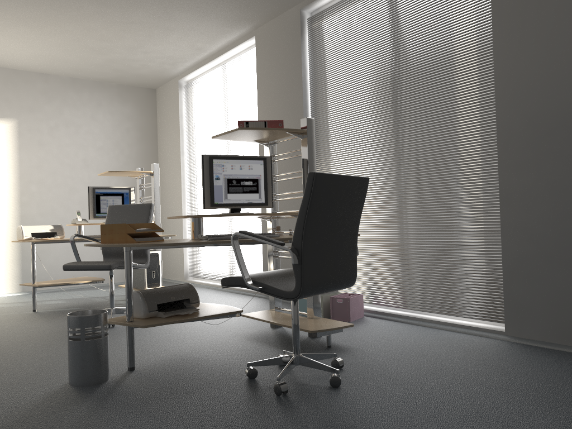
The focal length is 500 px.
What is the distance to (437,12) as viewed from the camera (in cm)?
372

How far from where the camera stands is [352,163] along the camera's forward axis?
14.6 ft

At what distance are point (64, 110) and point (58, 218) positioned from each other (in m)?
1.51

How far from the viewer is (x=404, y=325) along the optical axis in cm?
381

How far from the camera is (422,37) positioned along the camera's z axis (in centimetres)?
383

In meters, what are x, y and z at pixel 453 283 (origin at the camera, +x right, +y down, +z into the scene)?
(1.23, 0.51, 3.65)

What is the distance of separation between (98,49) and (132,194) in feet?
5.99

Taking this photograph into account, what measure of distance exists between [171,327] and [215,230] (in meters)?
2.76

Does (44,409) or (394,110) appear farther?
(394,110)

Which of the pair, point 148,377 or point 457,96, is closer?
point 148,377

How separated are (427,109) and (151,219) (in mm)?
2597

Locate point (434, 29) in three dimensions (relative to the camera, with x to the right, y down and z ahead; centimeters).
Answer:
(112, -139, 374)

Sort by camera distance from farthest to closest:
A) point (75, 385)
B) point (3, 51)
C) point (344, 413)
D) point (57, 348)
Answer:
point (3, 51)
point (57, 348)
point (75, 385)
point (344, 413)

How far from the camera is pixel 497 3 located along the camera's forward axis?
3.27 meters

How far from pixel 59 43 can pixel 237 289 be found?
3542 millimetres

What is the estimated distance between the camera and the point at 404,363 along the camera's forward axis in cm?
280

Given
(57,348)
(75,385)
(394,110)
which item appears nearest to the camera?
(75,385)

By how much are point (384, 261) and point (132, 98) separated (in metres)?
5.11

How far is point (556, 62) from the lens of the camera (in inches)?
117

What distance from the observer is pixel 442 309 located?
12.2 ft

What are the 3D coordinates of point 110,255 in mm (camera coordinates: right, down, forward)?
(-1633, 382, 4606)

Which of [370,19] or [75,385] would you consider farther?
[370,19]

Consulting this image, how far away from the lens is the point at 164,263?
7.64 meters
